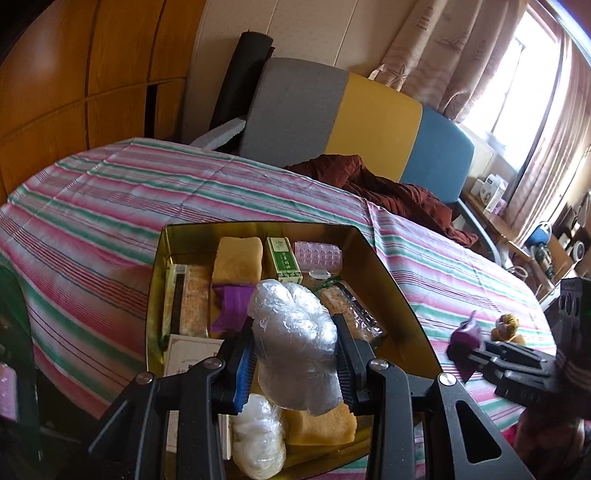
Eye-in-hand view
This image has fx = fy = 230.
distance between the purple packet at (x=231, y=303) and the striped bedspread at (x=106, y=204) ... 33.2 cm.
depth excess of the striped bedspread at (x=106, y=204) over the purple packet at (x=231, y=303) ... 10.3 cm.
distance from camera to the gold tin at (x=394, y=295) ... 27.4 cm.
line length the pink blister pack at (x=316, y=255) to the yellow sponge-like block at (x=238, y=259) ... 10.4 cm.
the point at (x=117, y=215) or the yellow sponge-like block at (x=238, y=259) in front ... The yellow sponge-like block at (x=238, y=259).
dist the gold tin at (x=394, y=295) to the point at (x=117, y=215) ... 44.8 cm.
the point at (x=287, y=443) depth estimate ... 13.2 cm.
d(the point at (x=111, y=140), the green box at (x=284, y=259)) ... 94.5 cm.
